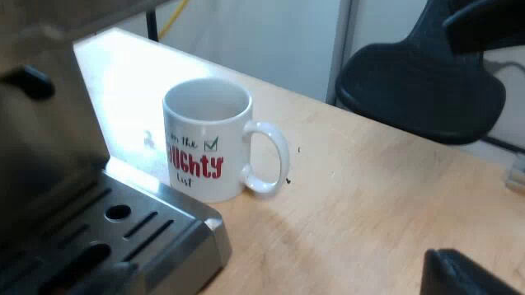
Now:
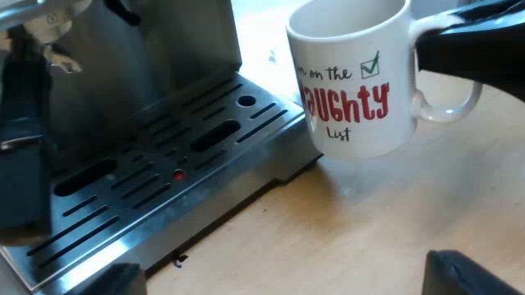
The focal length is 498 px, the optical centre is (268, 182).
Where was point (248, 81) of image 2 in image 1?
[119, 183]
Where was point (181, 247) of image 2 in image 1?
out of view
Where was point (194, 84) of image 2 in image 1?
[45, 195]
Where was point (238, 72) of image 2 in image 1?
[105, 172]
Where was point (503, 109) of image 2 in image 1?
[408, 185]
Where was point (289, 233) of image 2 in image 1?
out of view
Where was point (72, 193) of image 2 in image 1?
out of view
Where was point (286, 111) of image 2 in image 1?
[172, 222]
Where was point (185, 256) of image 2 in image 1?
out of view
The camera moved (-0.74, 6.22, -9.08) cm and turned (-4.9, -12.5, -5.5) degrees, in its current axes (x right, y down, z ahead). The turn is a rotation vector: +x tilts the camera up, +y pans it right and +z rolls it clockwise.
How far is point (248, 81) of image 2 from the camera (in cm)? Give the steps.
Same point in image 1: (119, 183)
Lens distortion: small
With the camera's turn undone = (119, 183) rotated by (4.9, 12.5, 5.5) degrees = (234, 132)
Parallax in y = 132 - 81 = 51 px
Pixels from centre = 132 - 182 = -50 px
Depth = (focal length × move down - pixels from centre × move ahead) / parallax = (498 × 6.22 - (-50) × (-9.08)) / 51 = (3097.56 - 454) / 51 = 2643.56 / 51 = 51.8 cm
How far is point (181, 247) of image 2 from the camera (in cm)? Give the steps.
Same point in image 1: out of view, so can't triangulate
Estimated depth ≈ 42.9 cm
